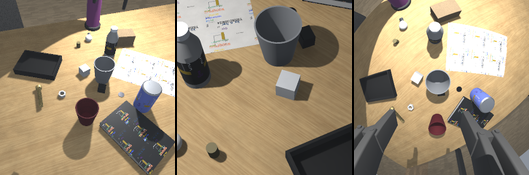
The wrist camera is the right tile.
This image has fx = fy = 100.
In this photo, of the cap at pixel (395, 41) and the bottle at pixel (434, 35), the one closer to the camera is the bottle.
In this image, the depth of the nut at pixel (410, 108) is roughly 44.3 cm.
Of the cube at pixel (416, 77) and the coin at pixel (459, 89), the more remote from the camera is the coin.
